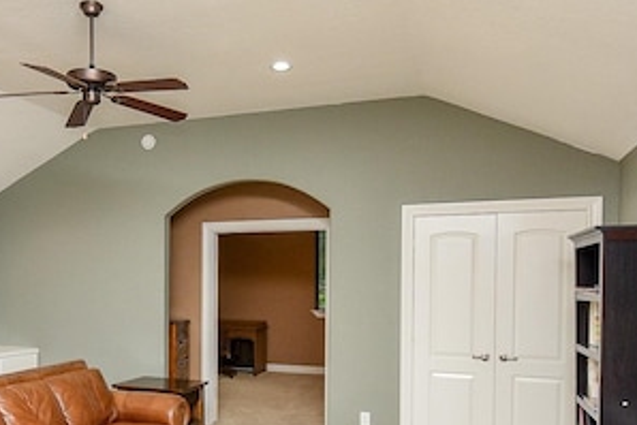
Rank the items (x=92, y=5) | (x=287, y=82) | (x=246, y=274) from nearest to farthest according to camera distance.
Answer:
(x=92, y=5)
(x=287, y=82)
(x=246, y=274)

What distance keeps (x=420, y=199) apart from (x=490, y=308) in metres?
1.00

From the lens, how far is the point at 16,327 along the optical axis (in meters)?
6.21

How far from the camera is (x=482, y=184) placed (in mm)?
5365

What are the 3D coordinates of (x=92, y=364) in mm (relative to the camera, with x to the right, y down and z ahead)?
(-2167, 1450, 5991)

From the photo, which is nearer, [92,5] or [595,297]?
[92,5]

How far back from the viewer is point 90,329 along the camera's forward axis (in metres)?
6.04

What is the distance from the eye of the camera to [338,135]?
5658mm

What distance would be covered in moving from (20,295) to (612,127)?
17.1 feet

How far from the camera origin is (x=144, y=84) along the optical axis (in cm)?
339

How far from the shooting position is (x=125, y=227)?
238 inches

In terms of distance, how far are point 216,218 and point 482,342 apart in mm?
2678

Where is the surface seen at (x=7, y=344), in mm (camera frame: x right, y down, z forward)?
(-3141, 1324, 6208)

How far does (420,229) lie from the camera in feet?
17.8

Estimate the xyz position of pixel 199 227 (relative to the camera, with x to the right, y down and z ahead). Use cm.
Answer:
(-118, 16, 639)

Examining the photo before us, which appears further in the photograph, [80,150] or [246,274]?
[246,274]

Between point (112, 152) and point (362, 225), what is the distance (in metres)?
2.47

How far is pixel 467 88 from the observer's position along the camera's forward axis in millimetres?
4874

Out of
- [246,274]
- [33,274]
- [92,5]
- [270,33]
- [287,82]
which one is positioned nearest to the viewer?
[92,5]

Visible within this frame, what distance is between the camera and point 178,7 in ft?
11.6

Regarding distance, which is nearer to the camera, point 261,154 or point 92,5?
point 92,5

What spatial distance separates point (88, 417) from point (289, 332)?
6277 mm

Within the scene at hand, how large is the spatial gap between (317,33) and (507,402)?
10.0 feet
